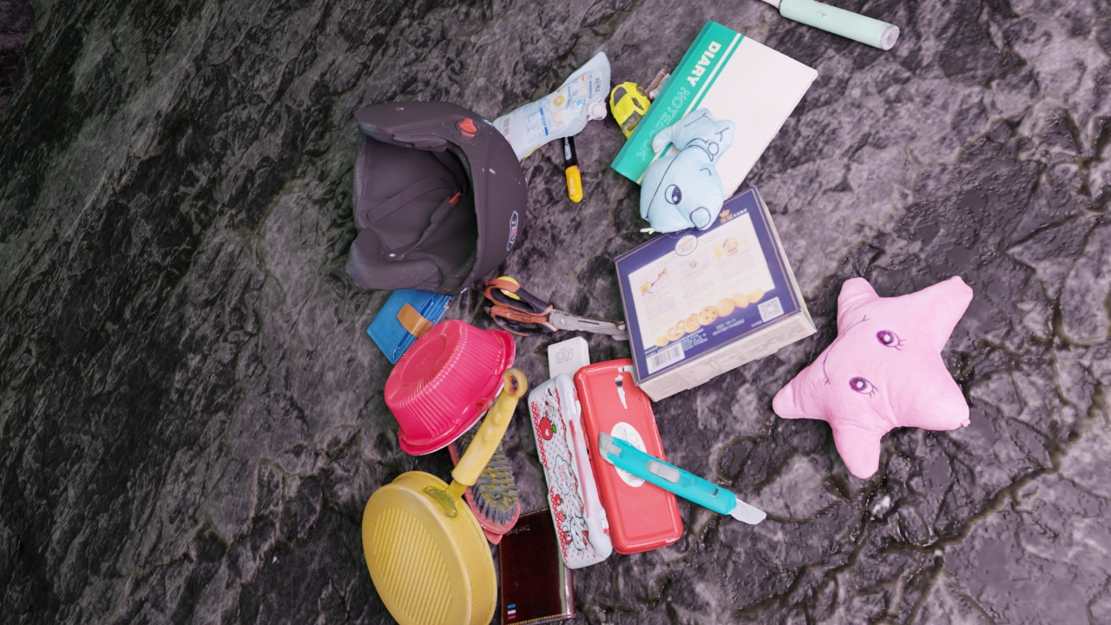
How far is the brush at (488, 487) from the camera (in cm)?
92.9
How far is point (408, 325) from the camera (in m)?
1.093
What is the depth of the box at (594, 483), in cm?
84.1
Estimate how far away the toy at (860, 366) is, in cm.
70.7
